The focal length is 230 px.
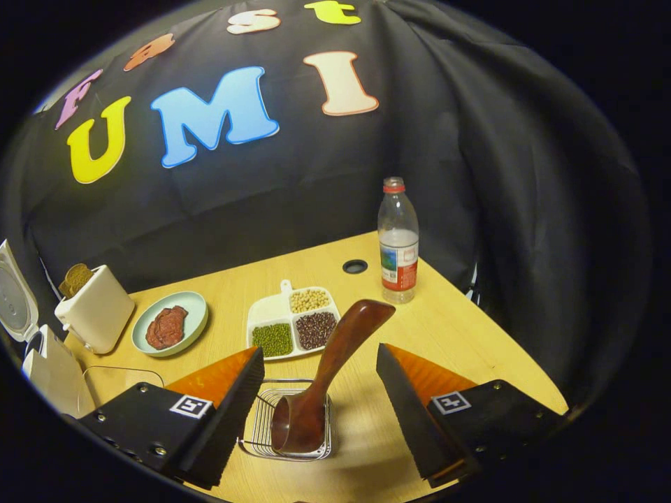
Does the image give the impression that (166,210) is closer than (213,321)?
No

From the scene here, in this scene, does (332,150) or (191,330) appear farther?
(332,150)

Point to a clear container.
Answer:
(110, 381)

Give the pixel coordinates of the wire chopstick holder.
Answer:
(260, 436)

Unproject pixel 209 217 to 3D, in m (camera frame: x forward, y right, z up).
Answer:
(0.554, -0.352, 0.111)

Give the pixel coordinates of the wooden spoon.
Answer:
(323, 381)

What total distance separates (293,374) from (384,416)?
0.141 metres

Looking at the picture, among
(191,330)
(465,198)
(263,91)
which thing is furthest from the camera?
(465,198)

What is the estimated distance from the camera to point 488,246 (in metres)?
0.555

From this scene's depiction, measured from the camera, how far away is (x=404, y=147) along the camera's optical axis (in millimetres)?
590

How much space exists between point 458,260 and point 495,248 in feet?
0.474

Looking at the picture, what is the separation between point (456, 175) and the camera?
55.1 centimetres

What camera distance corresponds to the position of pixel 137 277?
0.541 metres

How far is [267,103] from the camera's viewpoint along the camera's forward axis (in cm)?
46.5

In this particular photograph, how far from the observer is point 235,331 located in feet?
1.149

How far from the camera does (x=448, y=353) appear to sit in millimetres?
248

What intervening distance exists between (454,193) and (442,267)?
27.0 centimetres

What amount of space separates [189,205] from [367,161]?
53.1 centimetres

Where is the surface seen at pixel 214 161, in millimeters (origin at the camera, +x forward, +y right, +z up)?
(495, -317, 280)

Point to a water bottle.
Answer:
[398,242]

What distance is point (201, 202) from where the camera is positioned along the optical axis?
53.1 cm
